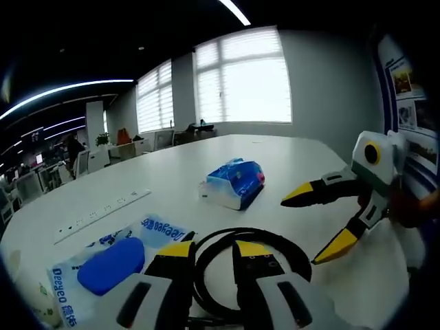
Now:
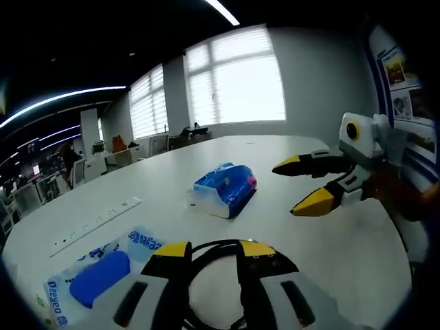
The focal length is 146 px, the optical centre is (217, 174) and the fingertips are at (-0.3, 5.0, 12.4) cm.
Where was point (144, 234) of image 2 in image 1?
[159, 221]
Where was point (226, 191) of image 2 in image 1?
[238, 184]
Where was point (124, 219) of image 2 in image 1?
[134, 208]
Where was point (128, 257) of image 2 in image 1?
[142, 243]
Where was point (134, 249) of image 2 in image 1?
[148, 235]
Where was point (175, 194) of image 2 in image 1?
[185, 186]
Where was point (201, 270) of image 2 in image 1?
[216, 256]
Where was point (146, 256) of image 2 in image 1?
[161, 244]
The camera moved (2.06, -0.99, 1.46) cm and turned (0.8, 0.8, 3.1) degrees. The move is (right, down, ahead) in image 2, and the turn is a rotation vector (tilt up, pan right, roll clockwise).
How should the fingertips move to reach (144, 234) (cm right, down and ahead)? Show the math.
In image 1: (159, 221)
Lens distortion: too large to triangulate
Depth ≈ 17.1 cm
Right of the camera ≈ -10.3 cm
Down from the camera ≈ 8.4 cm
Offset = (right, down, depth) - fingertips = (-10.3, 8.4, 17.1) - (-0.3, 5.0, 12.4) = (-10.0, 3.4, 4.7) cm
Between the fingers? no
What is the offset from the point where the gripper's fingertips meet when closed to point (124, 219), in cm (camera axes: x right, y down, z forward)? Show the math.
In image 1: (134, 208)
Lens distortion: too large to triangulate
Depth ≈ 25.7 cm
Right of the camera ≈ -20.3 cm
Down from the camera ≈ 9.8 cm
Offset = (right, down, depth) - fingertips = (-20.3, 9.8, 25.7) - (-0.3, 5.0, 12.4) = (-20.0, 4.8, 13.3) cm
Between the fingers? no
